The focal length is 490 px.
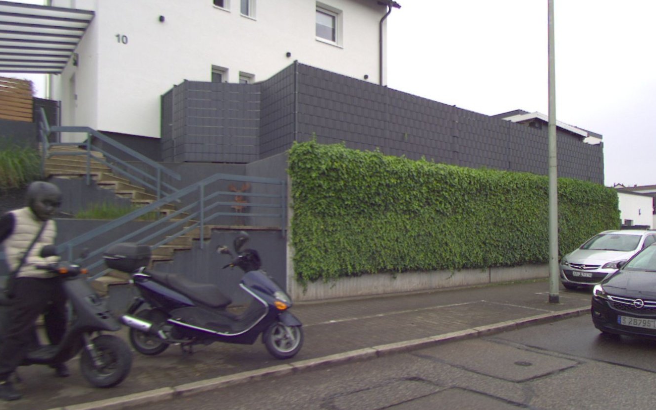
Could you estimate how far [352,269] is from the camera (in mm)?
10128

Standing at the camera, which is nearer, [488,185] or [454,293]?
[454,293]

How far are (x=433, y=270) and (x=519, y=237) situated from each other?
126 inches

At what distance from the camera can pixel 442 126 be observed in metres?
12.9

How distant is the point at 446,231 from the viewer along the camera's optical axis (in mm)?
11704

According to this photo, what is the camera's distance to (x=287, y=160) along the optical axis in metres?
9.81

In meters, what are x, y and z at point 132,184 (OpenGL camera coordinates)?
(-4.23, 0.41, -11.22)

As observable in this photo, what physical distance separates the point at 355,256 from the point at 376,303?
4.30 feet

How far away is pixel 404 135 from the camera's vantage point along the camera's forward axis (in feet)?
39.4

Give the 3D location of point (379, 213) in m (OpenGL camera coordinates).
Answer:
(1.13, -0.18, -10.53)

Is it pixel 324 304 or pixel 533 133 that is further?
pixel 533 133

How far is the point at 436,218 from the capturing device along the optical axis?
37.7 feet

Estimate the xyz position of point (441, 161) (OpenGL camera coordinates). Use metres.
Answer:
(3.00, 1.11, -12.75)

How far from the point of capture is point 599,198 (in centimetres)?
1619

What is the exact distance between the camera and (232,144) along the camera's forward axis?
11.8 metres

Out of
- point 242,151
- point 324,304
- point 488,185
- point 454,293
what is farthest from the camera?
point 488,185

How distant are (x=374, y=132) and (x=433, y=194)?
197 centimetres

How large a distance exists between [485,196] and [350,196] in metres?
4.52

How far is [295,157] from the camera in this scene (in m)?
9.64

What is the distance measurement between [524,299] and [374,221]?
3.49 metres

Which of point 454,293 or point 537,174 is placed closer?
point 454,293

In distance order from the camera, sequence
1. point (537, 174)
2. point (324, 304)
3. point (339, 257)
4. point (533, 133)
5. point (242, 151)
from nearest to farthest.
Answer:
1. point (324, 304)
2. point (339, 257)
3. point (242, 151)
4. point (537, 174)
5. point (533, 133)

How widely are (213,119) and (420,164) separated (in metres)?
4.92
